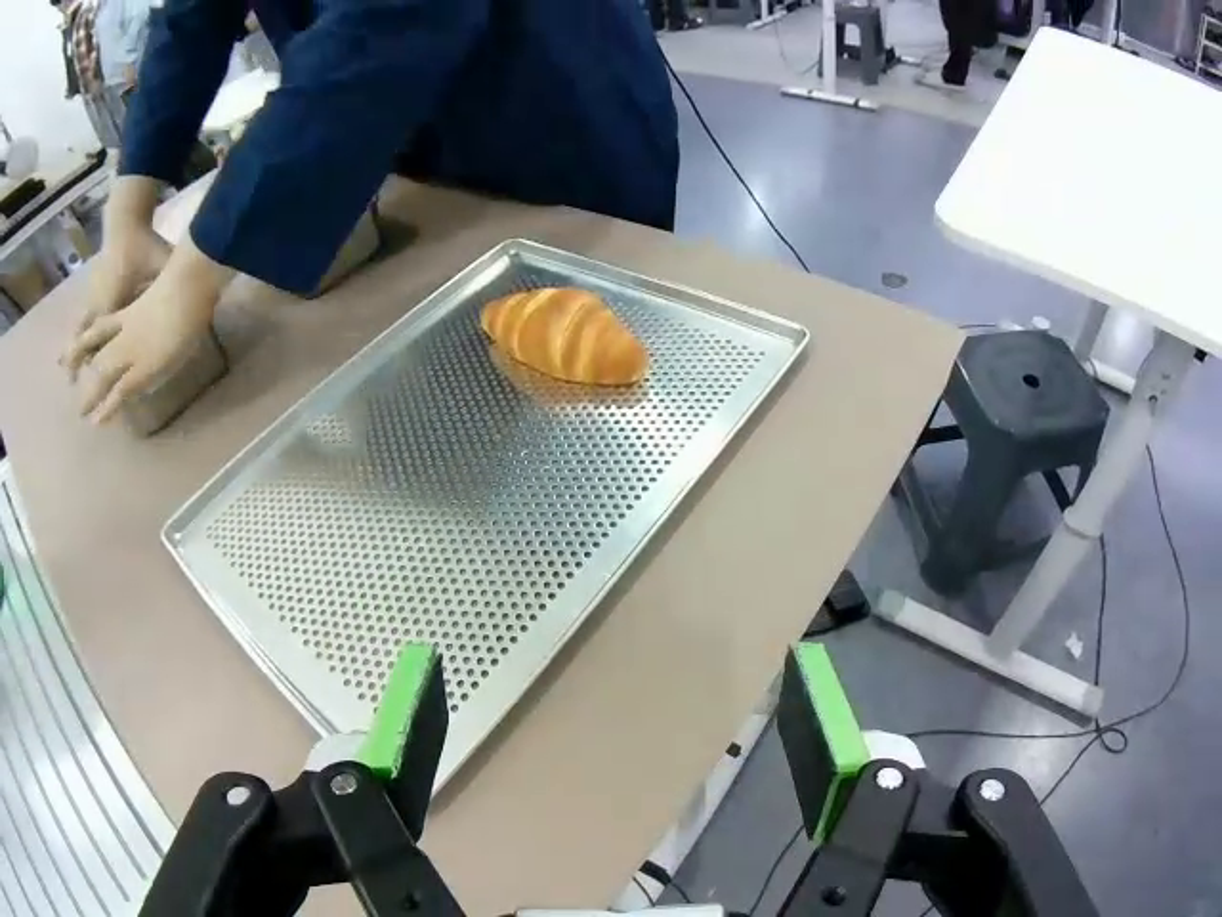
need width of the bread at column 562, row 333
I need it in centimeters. 6.5 cm
